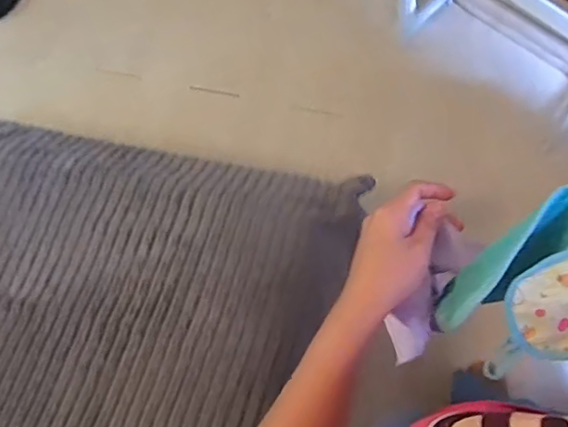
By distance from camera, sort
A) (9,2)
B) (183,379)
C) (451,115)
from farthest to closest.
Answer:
(9,2), (451,115), (183,379)

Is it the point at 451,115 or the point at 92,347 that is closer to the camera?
the point at 92,347

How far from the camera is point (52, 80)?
1.648 meters

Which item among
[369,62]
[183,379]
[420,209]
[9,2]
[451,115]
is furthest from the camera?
[9,2]

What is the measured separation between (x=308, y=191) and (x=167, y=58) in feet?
3.297

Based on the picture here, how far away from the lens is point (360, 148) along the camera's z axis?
1.511 meters

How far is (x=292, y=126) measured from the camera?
1.568 metres

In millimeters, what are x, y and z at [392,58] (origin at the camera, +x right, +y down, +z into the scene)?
(296, -420, 1476)

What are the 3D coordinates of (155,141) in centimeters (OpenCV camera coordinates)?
(-33.1, -19.5, 155.5)

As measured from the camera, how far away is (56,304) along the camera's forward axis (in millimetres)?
823

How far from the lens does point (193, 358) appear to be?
2.502 ft

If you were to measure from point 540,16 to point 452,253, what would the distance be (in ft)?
3.492

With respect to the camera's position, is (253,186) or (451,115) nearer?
(253,186)

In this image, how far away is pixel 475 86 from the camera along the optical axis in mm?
1328

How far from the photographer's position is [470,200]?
1.383 metres

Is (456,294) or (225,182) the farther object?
(225,182)

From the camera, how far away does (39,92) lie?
1632mm

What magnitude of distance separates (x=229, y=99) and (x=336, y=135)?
0.319 m

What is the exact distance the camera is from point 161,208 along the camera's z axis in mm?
837

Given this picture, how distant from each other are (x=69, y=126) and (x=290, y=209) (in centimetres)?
100.8

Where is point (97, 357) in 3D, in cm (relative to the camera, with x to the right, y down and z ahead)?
(-23.4, 18.3, 78.7)

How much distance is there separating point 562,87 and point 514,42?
176 mm

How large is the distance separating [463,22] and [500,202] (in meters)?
0.536
